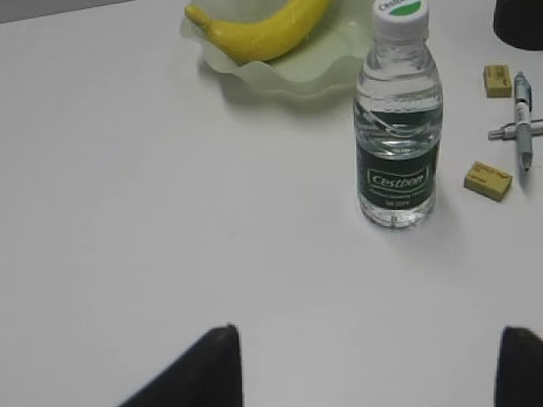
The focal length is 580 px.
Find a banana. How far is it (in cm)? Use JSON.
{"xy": [263, 40], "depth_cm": 54.5}
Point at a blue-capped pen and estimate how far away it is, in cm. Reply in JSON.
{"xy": [522, 90], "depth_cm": 50.5}
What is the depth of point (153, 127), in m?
0.519
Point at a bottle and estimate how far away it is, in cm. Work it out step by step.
Location: (399, 90)
Opposite edges: (354, 109), (442, 109)
Size in the image = 442 − 354 = 88 px
Physical size ≈ 5.5 cm
Distance = focal length × physical size / size in the image = 580 × 5.5 / 88 = 36.2 cm
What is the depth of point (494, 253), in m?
0.418
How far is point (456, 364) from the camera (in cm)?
36.6
